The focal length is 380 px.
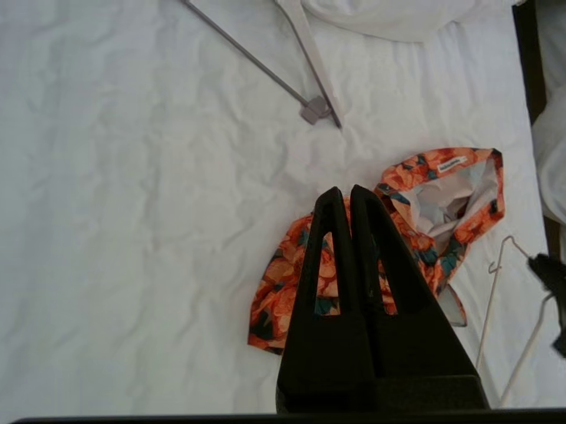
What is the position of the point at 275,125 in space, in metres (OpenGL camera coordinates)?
(-0.012, 0.145, -0.645)

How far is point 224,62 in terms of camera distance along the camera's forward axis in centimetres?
64.1

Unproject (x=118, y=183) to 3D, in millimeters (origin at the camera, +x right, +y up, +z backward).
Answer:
(-220, 39, -533)

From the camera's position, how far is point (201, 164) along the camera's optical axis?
58.3 cm

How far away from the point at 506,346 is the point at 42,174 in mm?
781

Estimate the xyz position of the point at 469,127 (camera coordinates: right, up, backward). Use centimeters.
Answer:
(40.0, 18.2, -78.8)

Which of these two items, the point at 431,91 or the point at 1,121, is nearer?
the point at 1,121

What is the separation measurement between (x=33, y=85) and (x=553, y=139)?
1.308 meters

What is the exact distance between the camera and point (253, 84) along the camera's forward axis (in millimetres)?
651

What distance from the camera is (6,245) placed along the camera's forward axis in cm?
47.0

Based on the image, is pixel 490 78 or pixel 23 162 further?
pixel 490 78

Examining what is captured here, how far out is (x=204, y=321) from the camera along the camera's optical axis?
0.521 m

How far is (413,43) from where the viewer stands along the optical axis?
2.631 feet

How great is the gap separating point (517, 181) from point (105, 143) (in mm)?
788

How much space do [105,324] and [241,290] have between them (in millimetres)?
174

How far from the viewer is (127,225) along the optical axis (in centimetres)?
52.3

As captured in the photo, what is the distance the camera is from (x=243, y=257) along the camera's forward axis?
22.25 inches

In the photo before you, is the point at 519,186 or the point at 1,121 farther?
the point at 519,186

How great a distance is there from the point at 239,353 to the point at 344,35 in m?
0.607

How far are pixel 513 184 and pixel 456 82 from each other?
25.6cm

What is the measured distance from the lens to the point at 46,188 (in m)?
0.501
